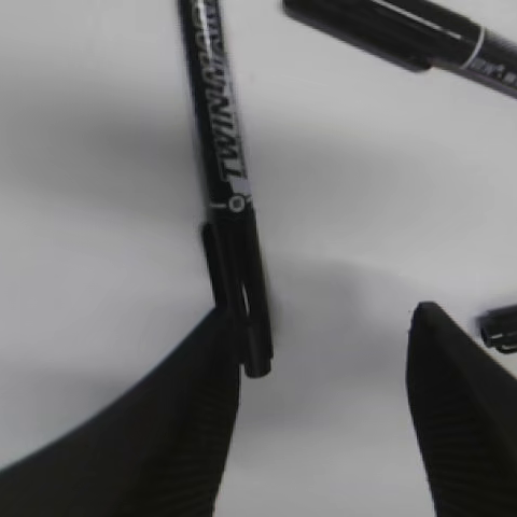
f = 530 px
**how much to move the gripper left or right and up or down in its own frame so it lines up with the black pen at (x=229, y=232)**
2.3 centimeters left and 2.1 centimeters up

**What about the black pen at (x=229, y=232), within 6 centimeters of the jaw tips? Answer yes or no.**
yes

